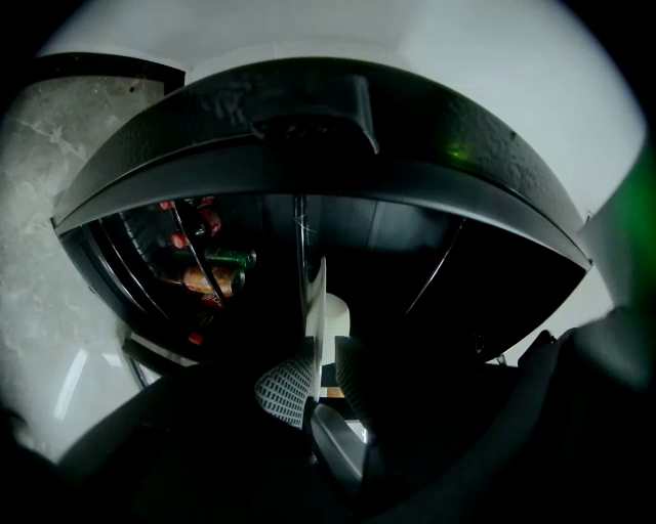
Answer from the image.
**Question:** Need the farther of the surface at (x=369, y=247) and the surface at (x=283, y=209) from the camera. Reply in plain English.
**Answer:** Of the two, the surface at (x=369, y=247) and the surface at (x=283, y=209), the farther is the surface at (x=369, y=247).

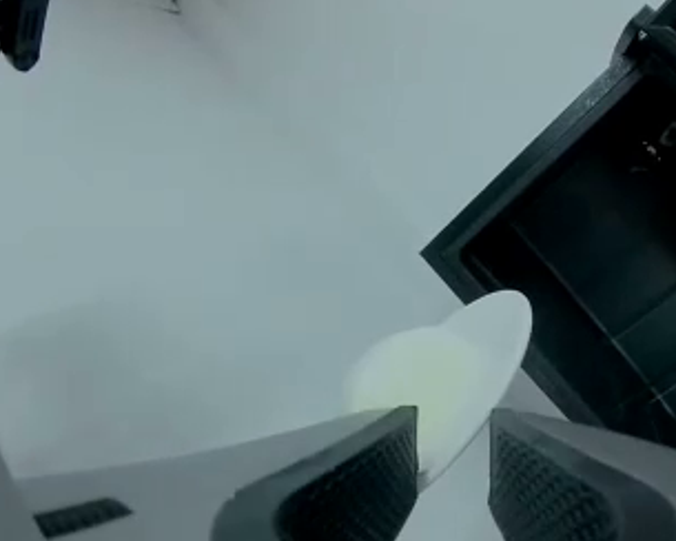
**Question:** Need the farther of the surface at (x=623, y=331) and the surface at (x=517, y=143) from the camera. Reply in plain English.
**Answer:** Of the two, the surface at (x=623, y=331) and the surface at (x=517, y=143), the farther is the surface at (x=517, y=143).

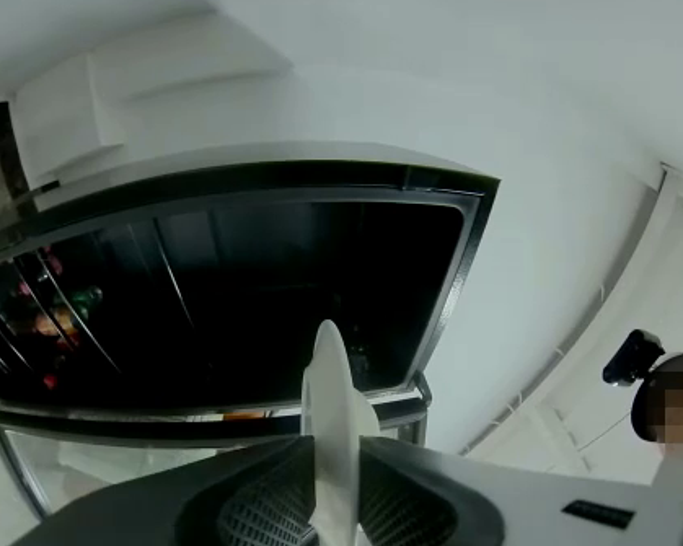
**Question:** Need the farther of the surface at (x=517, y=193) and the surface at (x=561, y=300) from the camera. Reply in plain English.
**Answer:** Of the two, the surface at (x=517, y=193) and the surface at (x=561, y=300), the farther is the surface at (x=561, y=300).

